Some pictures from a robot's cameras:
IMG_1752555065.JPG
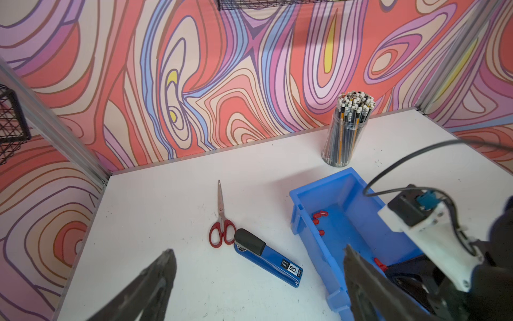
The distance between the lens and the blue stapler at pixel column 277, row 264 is 13.4 inches.
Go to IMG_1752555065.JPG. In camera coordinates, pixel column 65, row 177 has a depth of 17.7 inches.
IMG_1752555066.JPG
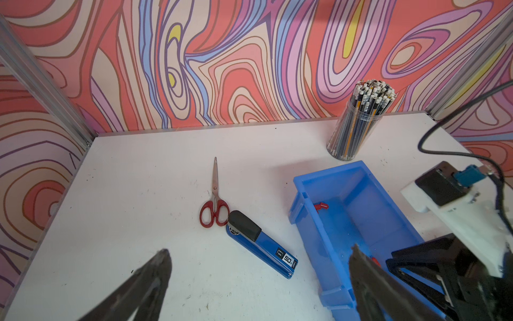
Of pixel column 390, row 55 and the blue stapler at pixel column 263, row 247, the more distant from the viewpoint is pixel column 390, row 55.
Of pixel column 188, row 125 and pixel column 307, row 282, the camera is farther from pixel column 188, row 125.
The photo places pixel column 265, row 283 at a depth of 12.7 inches.
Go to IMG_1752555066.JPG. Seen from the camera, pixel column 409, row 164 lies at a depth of 20.2 inches.
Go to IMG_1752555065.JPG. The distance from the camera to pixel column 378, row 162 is 21.1 inches.
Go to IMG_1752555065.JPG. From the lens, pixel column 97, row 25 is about 14.0 inches away.
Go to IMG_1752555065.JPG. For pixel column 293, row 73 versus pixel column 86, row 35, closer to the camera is pixel column 86, row 35.
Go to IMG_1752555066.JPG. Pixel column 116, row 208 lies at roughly 15.2 inches from the camera.
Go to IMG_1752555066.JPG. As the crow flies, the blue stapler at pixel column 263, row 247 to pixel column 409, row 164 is 19.1 inches.
